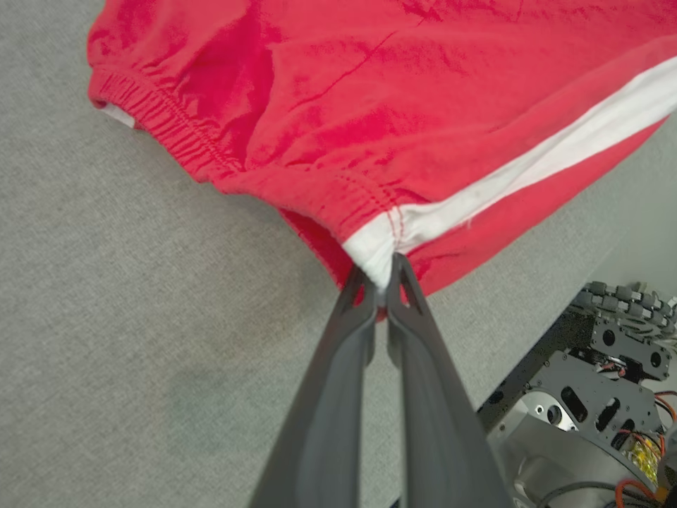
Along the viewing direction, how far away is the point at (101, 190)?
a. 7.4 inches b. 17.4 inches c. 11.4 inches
a
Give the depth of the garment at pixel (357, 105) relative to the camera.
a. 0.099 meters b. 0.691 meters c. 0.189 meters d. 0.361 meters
c
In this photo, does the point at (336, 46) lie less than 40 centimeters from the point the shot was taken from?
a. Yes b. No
a
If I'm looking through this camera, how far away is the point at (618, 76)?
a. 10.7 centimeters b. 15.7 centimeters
b
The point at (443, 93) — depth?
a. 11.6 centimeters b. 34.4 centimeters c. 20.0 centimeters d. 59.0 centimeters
c
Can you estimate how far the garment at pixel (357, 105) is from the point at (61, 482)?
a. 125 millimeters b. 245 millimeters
b
